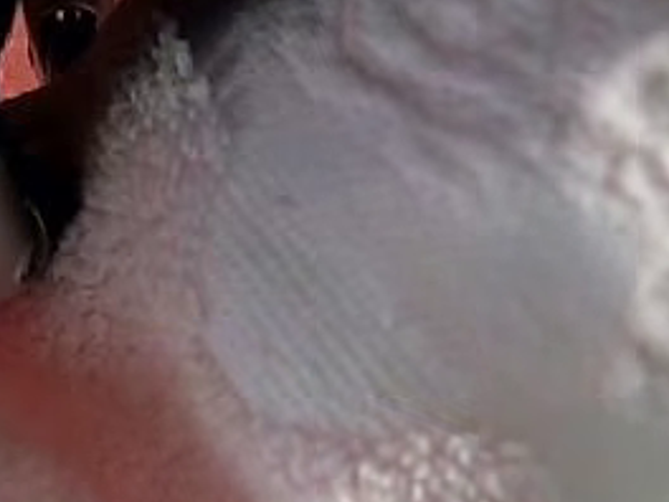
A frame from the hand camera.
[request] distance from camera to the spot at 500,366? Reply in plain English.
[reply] The distance from the camera to the spot at 500,366 is 11.0 centimeters.
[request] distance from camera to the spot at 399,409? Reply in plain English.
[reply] The distance from the camera to the spot at 399,409 is 10.7 centimeters.
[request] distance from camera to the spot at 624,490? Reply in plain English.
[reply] The distance from the camera to the spot at 624,490 is 12.2 centimeters.
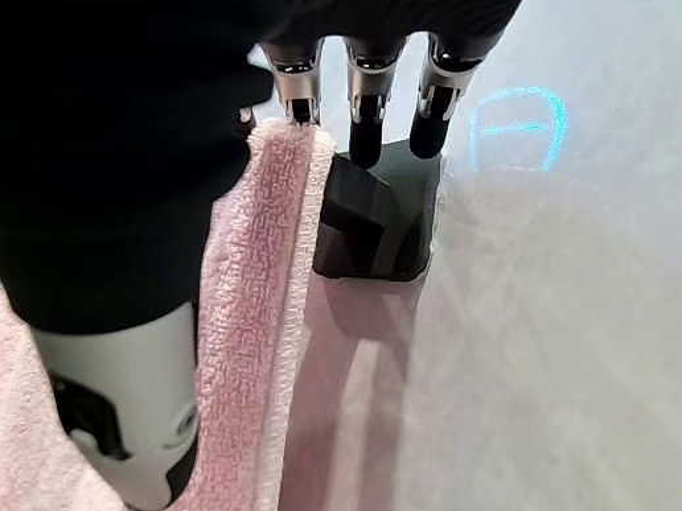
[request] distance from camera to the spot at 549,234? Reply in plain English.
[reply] The distance from the camera to the spot at 549,234 is 21.1 centimeters.
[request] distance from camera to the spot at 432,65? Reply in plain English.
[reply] The distance from the camera to the spot at 432,65 is 13.7 centimeters.
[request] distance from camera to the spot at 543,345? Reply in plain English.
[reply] The distance from the camera to the spot at 543,345 is 19.7 centimeters.
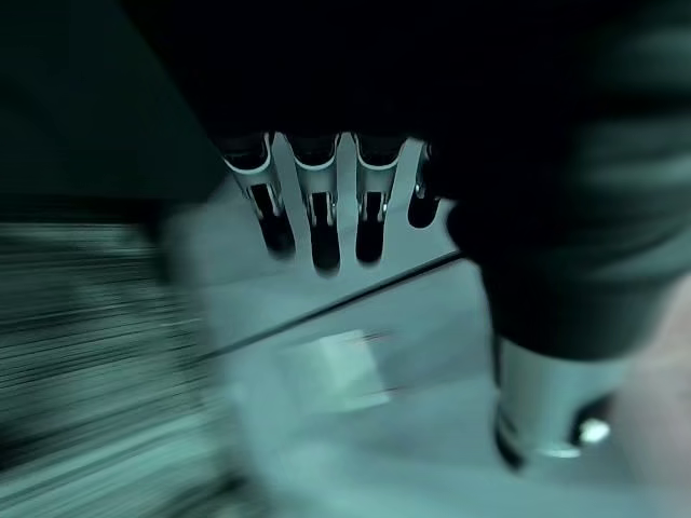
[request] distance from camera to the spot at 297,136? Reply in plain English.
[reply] The distance from the camera to the spot at 297,136 is 8.7 centimeters.
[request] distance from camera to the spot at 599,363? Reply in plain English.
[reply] The distance from the camera to the spot at 599,363 is 9.7 centimeters.
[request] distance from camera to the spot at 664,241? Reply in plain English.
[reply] The distance from the camera to the spot at 664,241 is 6.6 centimeters.
